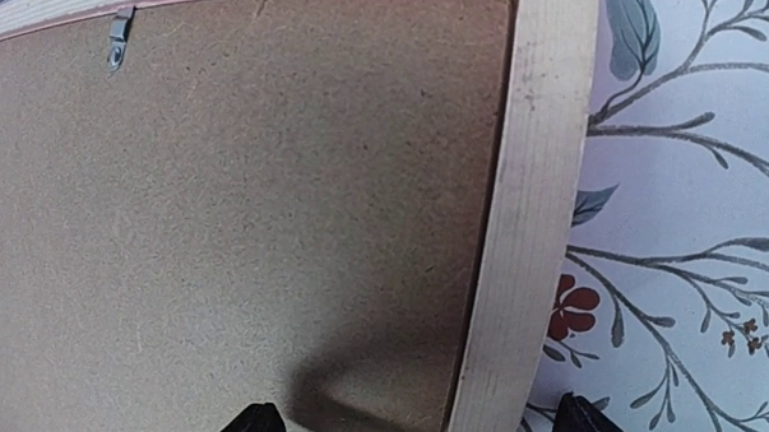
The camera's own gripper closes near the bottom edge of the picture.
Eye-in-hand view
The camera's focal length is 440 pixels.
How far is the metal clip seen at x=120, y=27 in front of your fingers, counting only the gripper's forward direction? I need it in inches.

2 in

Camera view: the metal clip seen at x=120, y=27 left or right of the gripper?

Left

